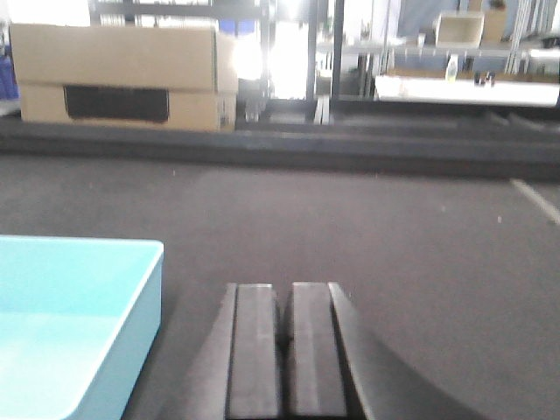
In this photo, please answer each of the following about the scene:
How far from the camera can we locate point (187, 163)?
1.01 meters

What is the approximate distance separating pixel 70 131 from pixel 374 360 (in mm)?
1076

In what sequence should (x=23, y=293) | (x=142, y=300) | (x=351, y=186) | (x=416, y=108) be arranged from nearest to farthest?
1. (x=142, y=300)
2. (x=23, y=293)
3. (x=351, y=186)
4. (x=416, y=108)

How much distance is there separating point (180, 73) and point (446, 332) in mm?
753

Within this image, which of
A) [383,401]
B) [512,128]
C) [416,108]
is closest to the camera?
[383,401]

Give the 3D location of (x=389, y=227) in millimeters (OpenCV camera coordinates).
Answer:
(188, 52, 745)

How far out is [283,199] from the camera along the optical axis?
2.753 feet

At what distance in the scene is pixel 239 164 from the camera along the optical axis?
100.6 cm

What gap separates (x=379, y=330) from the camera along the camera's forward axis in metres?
0.51

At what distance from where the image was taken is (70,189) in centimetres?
86.9

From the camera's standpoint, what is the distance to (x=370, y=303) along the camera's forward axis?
55.8 cm

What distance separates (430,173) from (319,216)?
13.04 inches

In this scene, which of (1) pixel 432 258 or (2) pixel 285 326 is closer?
(2) pixel 285 326

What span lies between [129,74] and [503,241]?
0.83m

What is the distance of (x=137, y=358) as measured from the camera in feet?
1.43

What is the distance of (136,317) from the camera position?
41.1 centimetres

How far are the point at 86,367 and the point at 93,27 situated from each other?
2.516 feet

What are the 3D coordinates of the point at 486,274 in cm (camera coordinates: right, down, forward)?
(29.2, 10.9, 62.3)

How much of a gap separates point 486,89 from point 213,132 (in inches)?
69.56

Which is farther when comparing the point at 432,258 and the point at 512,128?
the point at 512,128

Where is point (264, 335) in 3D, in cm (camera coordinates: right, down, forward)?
(-0.3, 2.8, 9.0)

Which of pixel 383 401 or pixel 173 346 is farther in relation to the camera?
pixel 173 346

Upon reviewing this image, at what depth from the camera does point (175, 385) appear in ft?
1.43
